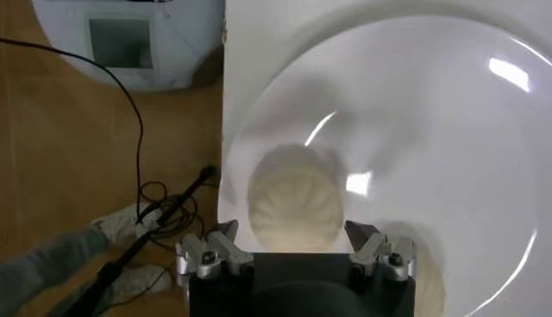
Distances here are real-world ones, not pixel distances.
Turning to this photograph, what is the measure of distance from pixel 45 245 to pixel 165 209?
345 millimetres

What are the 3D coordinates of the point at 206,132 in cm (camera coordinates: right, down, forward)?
(-25.6, -9.7, 99.4)

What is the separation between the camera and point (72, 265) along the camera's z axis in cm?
81.6

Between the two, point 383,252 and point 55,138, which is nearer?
point 383,252

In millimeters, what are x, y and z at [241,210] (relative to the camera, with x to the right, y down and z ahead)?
(-33, 44, 244)

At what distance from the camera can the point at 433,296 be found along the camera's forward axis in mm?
244

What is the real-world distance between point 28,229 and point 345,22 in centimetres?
141.4

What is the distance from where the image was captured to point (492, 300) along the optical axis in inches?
10.30

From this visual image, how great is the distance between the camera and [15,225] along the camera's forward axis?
3.627 ft

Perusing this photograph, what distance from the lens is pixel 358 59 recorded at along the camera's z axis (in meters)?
0.22

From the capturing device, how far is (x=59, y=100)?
1.01m

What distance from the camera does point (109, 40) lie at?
2.473 ft

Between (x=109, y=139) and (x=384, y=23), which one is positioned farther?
(x=109, y=139)

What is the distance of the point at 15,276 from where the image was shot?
700 mm

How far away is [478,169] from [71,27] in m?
0.96

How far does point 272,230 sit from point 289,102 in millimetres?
111

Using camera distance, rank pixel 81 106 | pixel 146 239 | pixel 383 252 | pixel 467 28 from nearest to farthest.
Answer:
pixel 383 252, pixel 467 28, pixel 146 239, pixel 81 106

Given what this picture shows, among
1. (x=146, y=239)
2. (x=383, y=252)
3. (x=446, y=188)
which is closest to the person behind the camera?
(x=383, y=252)

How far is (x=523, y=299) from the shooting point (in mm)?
258

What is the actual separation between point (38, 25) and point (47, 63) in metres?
0.12

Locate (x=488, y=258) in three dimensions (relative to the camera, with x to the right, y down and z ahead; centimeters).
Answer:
(19.2, 9.1, 25.6)

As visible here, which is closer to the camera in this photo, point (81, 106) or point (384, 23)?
point (384, 23)

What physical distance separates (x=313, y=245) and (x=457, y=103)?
0.17 m
